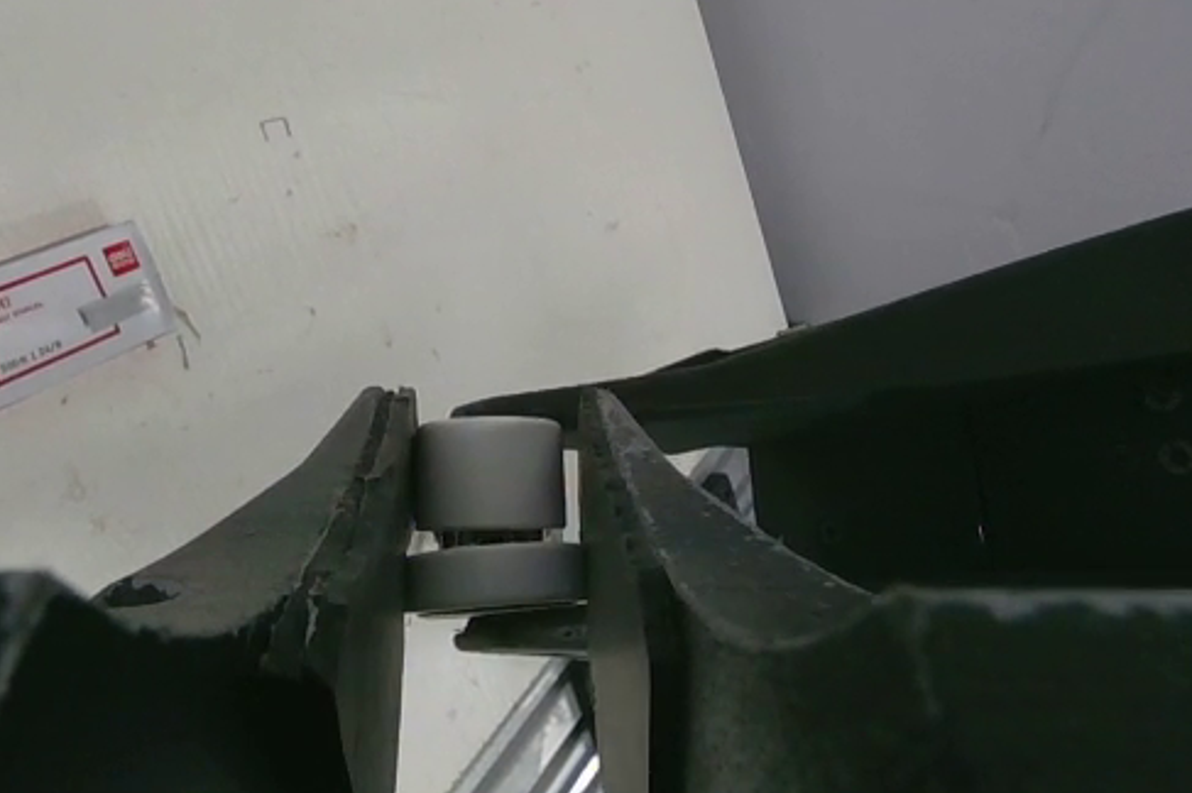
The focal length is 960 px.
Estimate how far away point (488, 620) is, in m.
0.148
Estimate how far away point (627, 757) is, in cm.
7.7
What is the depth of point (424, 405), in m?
0.427
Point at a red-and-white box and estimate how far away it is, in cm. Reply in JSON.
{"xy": [23, 324], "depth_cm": 27.8}
